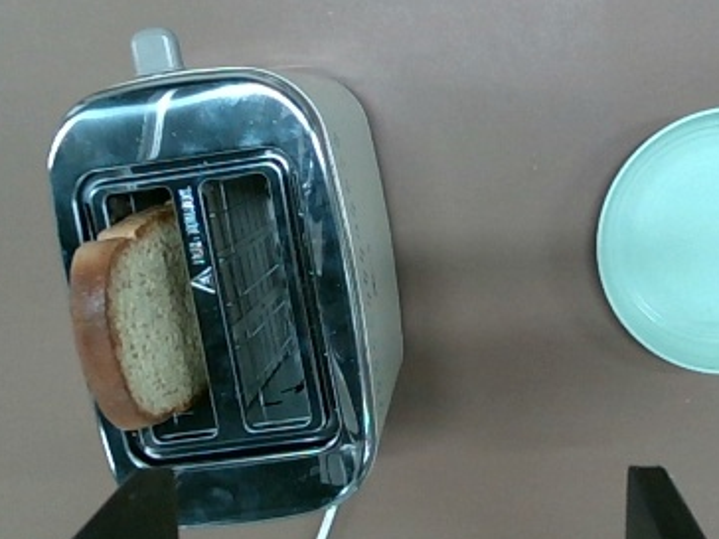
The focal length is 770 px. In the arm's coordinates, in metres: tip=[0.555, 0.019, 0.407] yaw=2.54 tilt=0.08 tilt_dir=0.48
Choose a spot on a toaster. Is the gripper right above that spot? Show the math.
Toaster: at (259, 156)
Going straight down, the gripper lands at: (461, 187)
Error right in the picture ≈ -0.097 m
Error up in the picture ≈ 0.046 m
Picture right, in the arm's axes = (cos(yaw), sin(yaw)) = (cos(2.54), sin(2.54)) = (-0.824, 0.566)
Picture up, in the arm's axes = (-sin(yaw), cos(yaw)) = (-0.566, -0.824)
Move = error right * picture right + error up * picture up = -0.097 * (-0.824, 0.566) + 0.046 * (-0.566, -0.824) = (0.054, -0.093) m
New position = tip + move = (0.555, 0.019) + (0.054, -0.093) = (0.609, -0.074) m
Distance to move = sqrt(0.054^2 + (-0.093)^2) = 0.108 m
Lined up (within 0.02 m)? 0.108 >= 0.02, so no
